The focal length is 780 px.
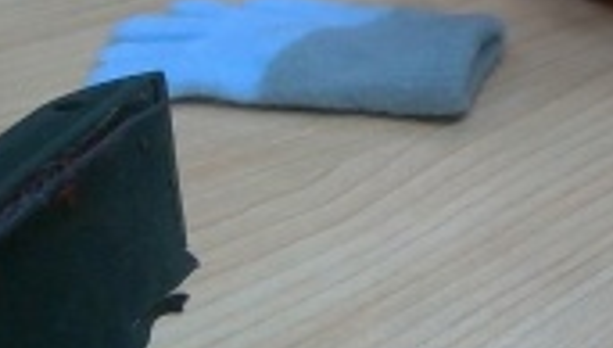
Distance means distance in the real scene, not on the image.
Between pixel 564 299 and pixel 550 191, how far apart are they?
0.041 m

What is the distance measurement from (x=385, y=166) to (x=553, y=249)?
0.056 metres

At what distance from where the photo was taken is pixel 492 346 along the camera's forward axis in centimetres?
16.9

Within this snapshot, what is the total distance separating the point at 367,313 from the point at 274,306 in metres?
0.021

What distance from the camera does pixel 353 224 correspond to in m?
0.207

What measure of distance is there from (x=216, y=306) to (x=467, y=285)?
0.187 ft

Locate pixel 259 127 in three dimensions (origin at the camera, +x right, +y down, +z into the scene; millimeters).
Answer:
(-13, -15, 248)

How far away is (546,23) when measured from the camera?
11.42 inches

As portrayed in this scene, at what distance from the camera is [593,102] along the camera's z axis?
0.791ft

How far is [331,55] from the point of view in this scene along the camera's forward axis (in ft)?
0.832

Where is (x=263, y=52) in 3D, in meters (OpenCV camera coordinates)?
(-0.014, -0.041, 0.267)

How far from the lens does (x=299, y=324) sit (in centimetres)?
18.1

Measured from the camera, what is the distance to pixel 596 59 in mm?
264

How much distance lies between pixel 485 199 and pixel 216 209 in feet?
0.233

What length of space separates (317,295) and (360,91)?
0.078 metres

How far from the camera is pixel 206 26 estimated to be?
292 millimetres

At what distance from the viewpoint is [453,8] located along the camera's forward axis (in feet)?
1.005

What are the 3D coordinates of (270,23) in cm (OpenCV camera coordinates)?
(-1.2, -5.4, 28.7)
